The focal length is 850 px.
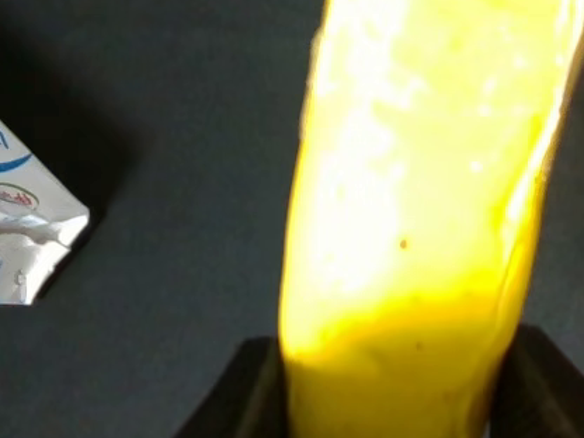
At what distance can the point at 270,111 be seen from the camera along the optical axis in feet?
1.008

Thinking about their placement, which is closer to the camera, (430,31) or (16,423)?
(430,31)

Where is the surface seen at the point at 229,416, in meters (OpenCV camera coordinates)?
(-0.007, 0.021, 0.093)

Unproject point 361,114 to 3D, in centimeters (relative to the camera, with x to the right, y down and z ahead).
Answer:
(0.8, -1.2, 9.8)

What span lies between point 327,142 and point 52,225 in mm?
202

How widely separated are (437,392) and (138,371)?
0.228m

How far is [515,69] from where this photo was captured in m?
0.094

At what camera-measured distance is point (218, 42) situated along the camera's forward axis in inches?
12.45

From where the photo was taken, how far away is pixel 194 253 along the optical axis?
0.313 m

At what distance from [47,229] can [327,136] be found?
20.3 centimetres

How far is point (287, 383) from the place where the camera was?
0.365 feet

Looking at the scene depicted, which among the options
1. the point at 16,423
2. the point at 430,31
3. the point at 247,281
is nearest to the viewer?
the point at 430,31

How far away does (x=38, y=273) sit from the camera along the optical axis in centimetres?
30.2

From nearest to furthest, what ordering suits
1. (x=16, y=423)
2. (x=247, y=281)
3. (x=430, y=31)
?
(x=430, y=31), (x=247, y=281), (x=16, y=423)

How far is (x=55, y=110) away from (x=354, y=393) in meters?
0.259

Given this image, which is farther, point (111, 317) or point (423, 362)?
point (111, 317)

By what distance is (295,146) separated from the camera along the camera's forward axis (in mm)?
303

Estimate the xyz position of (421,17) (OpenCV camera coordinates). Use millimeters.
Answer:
(14, -22, 94)

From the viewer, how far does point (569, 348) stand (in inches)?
10.57

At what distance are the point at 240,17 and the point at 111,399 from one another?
0.480 feet

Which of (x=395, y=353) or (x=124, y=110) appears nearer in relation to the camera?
(x=395, y=353)

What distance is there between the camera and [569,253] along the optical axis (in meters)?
0.271

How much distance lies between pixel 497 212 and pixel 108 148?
25.0 centimetres
